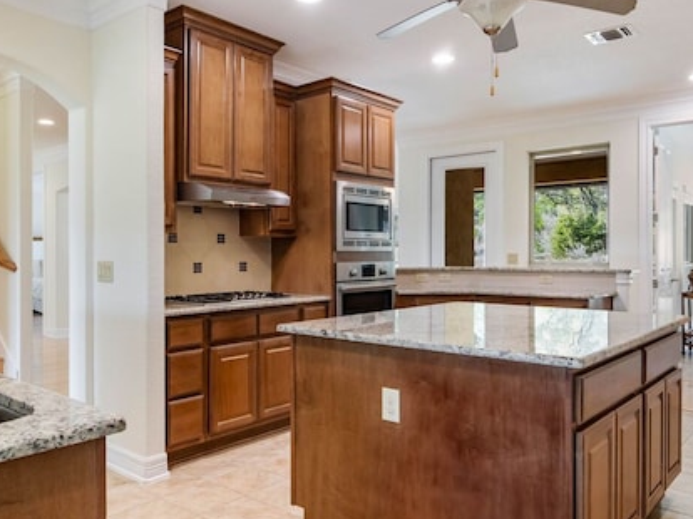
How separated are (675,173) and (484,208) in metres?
2.45

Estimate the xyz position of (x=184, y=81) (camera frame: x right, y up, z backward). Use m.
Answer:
(-0.92, 1.01, -3.37)

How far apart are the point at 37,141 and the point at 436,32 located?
5947 mm

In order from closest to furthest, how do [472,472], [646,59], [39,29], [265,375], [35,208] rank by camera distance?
1. [472,472]
2. [39,29]
3. [265,375]
4. [646,59]
5. [35,208]

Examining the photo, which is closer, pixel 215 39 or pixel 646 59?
pixel 215 39

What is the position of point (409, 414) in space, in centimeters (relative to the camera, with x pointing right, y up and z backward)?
(22, -55, -215)

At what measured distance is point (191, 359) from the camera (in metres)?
3.30

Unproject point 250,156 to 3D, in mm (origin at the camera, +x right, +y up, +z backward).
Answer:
(-606, 645, -3752)

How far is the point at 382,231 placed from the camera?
15.1ft

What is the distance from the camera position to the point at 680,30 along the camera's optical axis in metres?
3.89

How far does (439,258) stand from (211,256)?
3403 mm

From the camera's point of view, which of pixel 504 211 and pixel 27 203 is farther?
pixel 504 211

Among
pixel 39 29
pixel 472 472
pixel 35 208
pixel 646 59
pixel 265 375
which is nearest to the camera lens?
pixel 472 472

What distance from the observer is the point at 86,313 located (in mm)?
3426

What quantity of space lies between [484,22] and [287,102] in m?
2.02

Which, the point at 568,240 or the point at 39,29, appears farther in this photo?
the point at 568,240

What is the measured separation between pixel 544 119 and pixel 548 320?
4035mm

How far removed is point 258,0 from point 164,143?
949mm

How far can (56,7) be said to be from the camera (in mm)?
3179

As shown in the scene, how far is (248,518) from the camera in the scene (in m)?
2.68

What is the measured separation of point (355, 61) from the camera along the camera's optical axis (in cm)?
447

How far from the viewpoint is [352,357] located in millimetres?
2300

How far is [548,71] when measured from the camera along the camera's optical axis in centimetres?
477
